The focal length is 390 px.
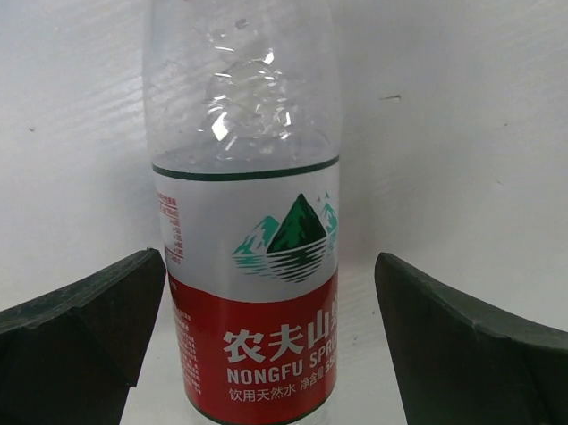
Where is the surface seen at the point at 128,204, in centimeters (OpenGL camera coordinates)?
(-7.0, 0.4, -17.2)

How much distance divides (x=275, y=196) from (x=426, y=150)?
8.7 centimetres

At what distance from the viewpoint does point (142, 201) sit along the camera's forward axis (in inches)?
6.76

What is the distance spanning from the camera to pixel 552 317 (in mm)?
196

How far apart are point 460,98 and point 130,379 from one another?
16.1 cm

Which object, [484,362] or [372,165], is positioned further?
[372,165]

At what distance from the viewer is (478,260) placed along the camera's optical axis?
184 mm

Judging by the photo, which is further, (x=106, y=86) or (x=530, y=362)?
(x=106, y=86)

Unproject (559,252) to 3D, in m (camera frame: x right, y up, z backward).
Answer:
(0.131, -0.019, -0.183)

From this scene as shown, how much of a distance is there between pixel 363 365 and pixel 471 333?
14.2cm

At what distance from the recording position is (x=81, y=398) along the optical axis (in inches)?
3.50

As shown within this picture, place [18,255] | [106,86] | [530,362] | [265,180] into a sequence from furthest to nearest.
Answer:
[18,255] → [106,86] → [265,180] → [530,362]

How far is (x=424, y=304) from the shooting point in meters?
0.097

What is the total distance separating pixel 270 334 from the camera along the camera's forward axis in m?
0.121

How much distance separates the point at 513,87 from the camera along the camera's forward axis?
0.159 m

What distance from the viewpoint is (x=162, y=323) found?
193mm

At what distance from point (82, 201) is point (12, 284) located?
0.193ft

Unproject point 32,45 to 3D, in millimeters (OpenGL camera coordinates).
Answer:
(-99, 66, -150)

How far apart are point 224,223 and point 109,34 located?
0.096 m

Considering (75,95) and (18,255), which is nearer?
(75,95)

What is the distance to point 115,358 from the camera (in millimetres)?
106

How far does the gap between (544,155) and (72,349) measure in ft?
0.618

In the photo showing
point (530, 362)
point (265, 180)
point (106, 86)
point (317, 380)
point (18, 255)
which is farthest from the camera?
point (18, 255)
